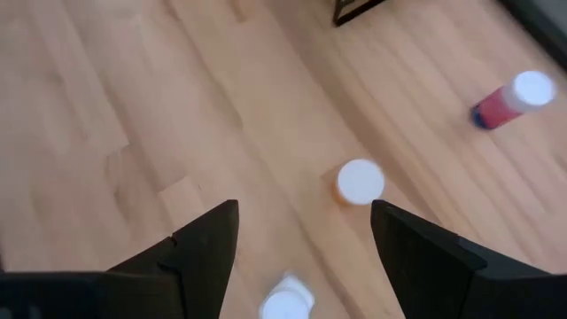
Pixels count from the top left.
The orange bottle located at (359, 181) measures 4.9 centimeters across.
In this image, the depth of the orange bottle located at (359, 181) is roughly 28.4 centimeters.
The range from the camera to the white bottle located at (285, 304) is 24.5 centimeters.
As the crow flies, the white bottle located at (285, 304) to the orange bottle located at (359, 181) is 13.1 centimeters.
